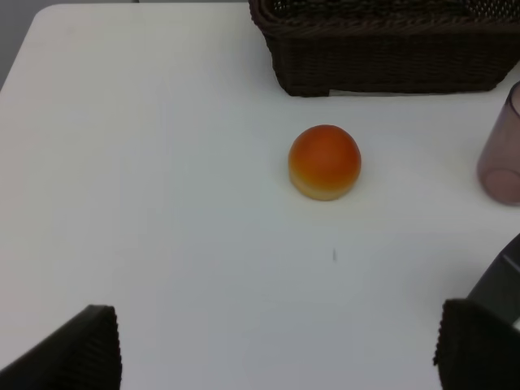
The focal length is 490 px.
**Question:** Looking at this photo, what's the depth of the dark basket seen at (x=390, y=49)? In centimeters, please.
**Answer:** 46.3

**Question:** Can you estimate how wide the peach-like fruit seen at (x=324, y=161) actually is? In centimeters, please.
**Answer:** 6.4

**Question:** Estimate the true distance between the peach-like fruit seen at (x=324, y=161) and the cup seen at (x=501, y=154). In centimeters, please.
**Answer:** 14.5

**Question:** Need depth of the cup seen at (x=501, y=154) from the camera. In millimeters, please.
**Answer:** 411

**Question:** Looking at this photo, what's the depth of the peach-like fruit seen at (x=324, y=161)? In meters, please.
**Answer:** 0.424

